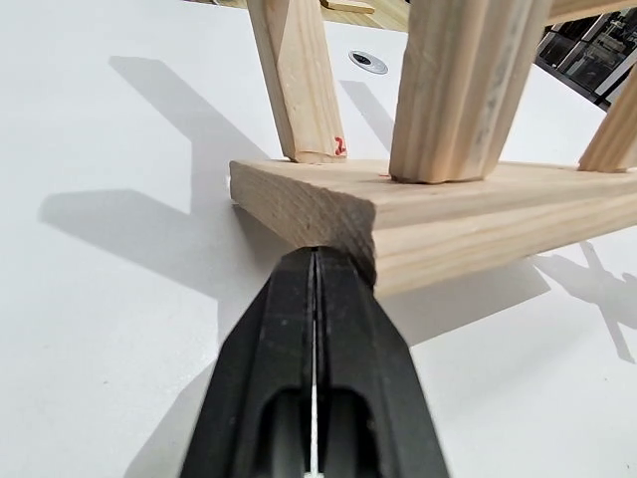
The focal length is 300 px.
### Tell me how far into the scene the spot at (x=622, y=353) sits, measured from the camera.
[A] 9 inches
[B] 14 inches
A

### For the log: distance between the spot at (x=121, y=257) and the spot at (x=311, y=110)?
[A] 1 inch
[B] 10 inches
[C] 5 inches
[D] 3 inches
C

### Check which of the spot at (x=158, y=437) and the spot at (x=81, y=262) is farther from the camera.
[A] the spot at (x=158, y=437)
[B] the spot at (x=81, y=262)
B

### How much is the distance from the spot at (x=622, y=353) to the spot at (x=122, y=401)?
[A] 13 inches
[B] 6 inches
A

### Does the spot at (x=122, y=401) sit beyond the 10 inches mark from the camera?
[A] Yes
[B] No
B

